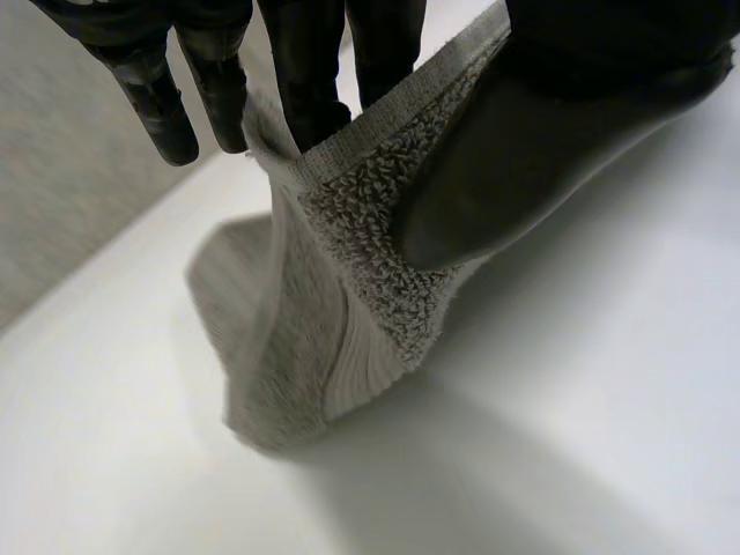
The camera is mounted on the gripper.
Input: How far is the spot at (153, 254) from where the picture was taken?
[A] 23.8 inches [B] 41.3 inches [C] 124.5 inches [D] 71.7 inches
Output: A
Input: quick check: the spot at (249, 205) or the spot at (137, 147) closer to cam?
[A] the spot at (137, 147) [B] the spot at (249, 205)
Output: B
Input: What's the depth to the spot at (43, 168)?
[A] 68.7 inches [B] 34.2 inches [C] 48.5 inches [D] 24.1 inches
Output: D
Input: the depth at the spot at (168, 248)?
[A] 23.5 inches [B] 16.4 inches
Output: A
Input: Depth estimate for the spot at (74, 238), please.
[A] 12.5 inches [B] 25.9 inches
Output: B
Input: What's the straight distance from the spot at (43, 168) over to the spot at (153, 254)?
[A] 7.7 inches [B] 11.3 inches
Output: A
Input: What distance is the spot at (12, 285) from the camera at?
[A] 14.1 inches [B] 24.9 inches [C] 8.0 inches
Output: B
